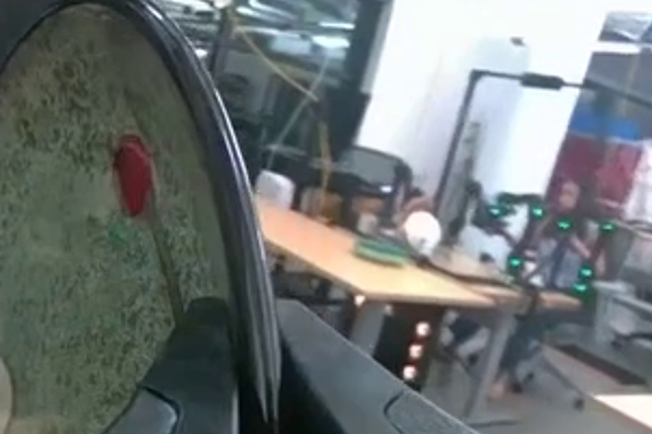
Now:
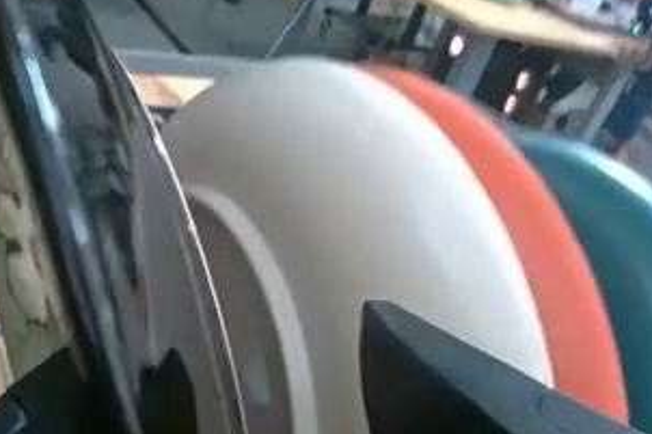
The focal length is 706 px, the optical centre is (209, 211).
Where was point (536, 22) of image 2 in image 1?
[421, 282]
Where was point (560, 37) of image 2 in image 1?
[441, 294]
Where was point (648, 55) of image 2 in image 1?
[523, 300]
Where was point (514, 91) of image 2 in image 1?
[417, 340]
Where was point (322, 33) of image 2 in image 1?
hidden
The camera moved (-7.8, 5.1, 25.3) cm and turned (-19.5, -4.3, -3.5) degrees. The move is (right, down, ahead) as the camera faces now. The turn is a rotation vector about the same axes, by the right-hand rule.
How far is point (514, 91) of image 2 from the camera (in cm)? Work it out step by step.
Same point in image 1: (417, 340)
Lens distortion: small
With the camera's turn undone = (417, 340) rotated by (19.5, 4.3, 3.5) degrees = (474, 112)
Parallax in x = 474 - 514 = -40 px
Pixels from centre = 474 - 209 = 265 px
Depth = (focal length * move right - pixels from centre * move ahead) / parallax = (706 * (-7.8) - 265 * 25.3) / (-40) = (-5506.8 - 6704.5) / (-40) = -12211.3 / (-40) = 305.3 cm
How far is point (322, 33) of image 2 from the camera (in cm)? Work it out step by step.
Same point in image 1: hidden, so can't triangulate
Estimated depth ≈ 395.9 cm
